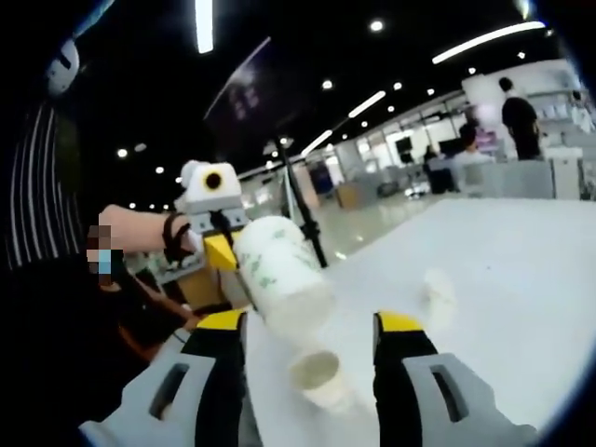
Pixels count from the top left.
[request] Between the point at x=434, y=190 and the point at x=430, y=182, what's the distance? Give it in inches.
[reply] 8.2 inches
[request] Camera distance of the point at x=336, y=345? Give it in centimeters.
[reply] 34.7 centimeters
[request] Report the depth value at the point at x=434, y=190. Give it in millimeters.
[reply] 3995 millimeters
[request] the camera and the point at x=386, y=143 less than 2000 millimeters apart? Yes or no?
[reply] no
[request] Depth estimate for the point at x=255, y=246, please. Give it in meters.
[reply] 0.148 meters
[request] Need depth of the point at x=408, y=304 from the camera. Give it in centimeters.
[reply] 37.9 centimeters
